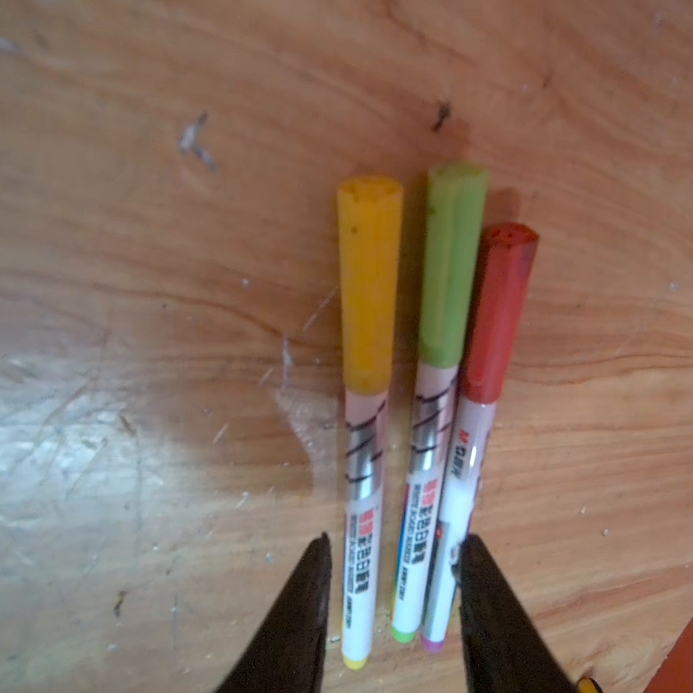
> Loading items starting from the right side of the image, is the yellow-capped pen at <364, 480> loaded before or after the red-capped pen at <472, 457>?
After
> If you stuck a marker halfway between the red-capped pen at <472, 457> and the yellow-capped pen at <364, 480>, which side of the marker would the red-capped pen at <472, 457> be on, right or left?
Right
